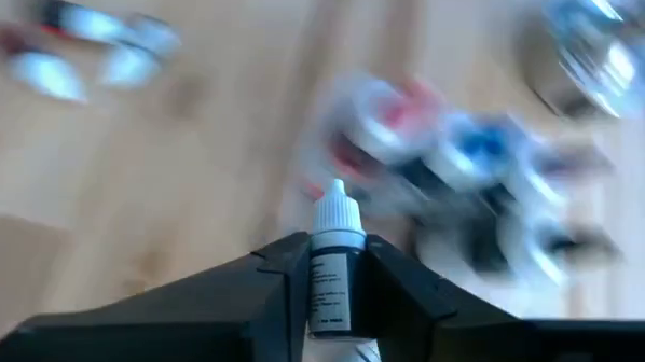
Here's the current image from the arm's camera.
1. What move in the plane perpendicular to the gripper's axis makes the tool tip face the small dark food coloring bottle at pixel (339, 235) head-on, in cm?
0.2 cm to the left, then 1.1 cm up
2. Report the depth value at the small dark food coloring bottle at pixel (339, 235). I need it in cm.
9.4 cm
